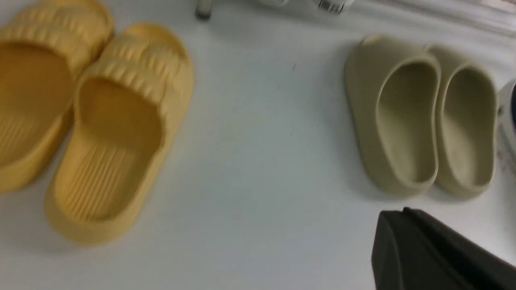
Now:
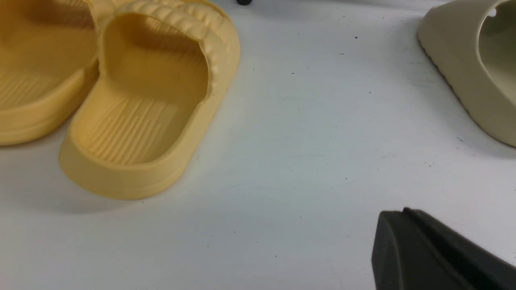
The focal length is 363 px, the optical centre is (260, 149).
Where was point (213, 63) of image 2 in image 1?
[167, 121]
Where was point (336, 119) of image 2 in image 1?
[262, 158]
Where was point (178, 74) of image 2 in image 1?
[139, 117]
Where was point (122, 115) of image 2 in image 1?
[94, 160]
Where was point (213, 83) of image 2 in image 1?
[165, 138]
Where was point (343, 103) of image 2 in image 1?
[269, 143]
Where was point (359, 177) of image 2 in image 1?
[270, 211]
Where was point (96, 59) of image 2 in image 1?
[71, 106]
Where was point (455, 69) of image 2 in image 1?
[361, 115]
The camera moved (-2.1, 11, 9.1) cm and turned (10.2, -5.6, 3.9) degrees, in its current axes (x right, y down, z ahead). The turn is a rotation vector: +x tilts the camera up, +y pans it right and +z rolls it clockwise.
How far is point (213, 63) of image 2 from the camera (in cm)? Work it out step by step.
Same point in image 1: (167, 121)
Lens distortion: small
Corrected for the turn = (167, 121) rotated by (-10.2, 5.6, -3.9) degrees = (204, 191)
Disparity in y = 191 - 63 = 128 px
Pixels from centre = 191 - 149 = 42 px
Depth = (focal length × move down - pixels from centre × move ahead) / disparity = (363 × 11 - 42 × 9.1) / 128 = (3993 - 382.2) / 128 = 3610.8 / 128 = 28.2 cm
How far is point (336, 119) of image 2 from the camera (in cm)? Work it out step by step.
Same point in image 1: (262, 158)
Lens distortion: small
Corrected for the turn = (262, 158) rotated by (-10.2, 5.6, -3.9) degrees = (301, 222)
Disparity in y = 222 - 119 = 103 px
Pixels from centre = 222 - 149 = 73 px
Depth = (focal length × move down - pixels from centre × move ahead) / disparity = (363 × 11 - 73 × 9.1) / 103 = (3993 - 664.3) / 103 = 3328.7 / 103 = 32.3 cm
